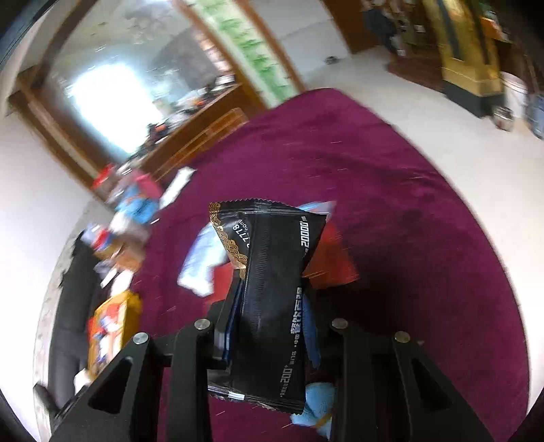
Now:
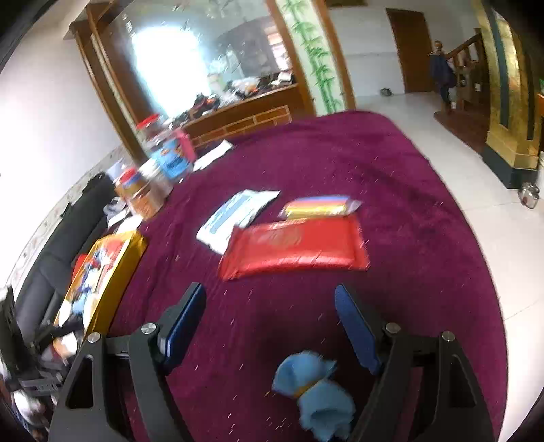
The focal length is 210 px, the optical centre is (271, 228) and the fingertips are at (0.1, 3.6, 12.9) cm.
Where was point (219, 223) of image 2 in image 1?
[198, 264]
